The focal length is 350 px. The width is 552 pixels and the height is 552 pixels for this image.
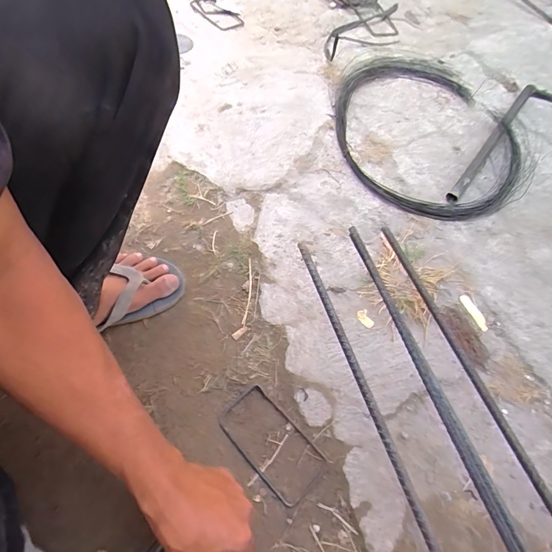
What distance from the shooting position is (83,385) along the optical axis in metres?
0.282

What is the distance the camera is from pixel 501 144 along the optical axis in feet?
2.371

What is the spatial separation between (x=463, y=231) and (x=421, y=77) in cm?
43.3

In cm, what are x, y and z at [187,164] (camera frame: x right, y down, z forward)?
(-16.6, -20.9, 65.8)

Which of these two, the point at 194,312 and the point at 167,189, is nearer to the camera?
the point at 194,312

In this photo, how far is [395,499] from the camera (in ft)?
1.421

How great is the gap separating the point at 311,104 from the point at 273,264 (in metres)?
0.391

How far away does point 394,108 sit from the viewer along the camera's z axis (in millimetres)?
773

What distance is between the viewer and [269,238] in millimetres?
596

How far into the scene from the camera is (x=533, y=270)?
0.601 m

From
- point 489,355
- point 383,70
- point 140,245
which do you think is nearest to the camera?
point 489,355

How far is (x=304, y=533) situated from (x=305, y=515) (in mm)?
17

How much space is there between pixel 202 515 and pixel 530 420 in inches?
17.70

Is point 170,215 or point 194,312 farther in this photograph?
point 170,215

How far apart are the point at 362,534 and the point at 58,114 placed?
0.514m

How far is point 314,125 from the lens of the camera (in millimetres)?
718

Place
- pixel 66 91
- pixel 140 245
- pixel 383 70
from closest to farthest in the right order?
pixel 66 91, pixel 140 245, pixel 383 70

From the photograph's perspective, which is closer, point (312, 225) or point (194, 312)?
point (194, 312)

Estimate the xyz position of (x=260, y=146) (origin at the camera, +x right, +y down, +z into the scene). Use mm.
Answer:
(-31, -251, 682)

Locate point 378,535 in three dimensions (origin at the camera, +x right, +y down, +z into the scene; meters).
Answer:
(0.120, 0.304, 0.413)

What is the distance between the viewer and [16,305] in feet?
0.830

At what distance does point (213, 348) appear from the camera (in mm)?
517

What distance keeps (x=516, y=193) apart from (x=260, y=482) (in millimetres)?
680
